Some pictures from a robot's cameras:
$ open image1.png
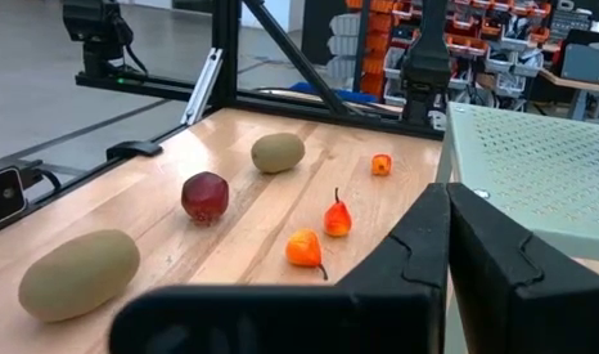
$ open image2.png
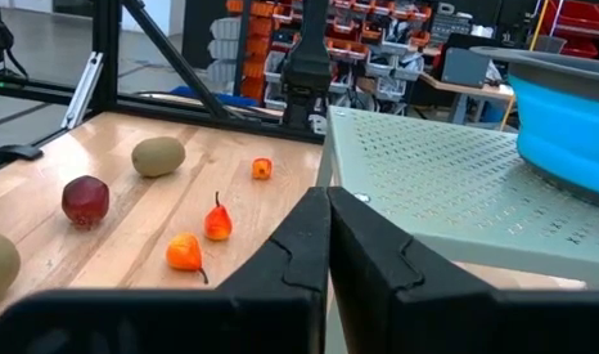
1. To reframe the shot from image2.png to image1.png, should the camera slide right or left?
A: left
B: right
A
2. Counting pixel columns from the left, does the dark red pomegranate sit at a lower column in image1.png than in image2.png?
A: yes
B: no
B
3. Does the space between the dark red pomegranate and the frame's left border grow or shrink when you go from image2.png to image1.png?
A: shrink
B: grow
B
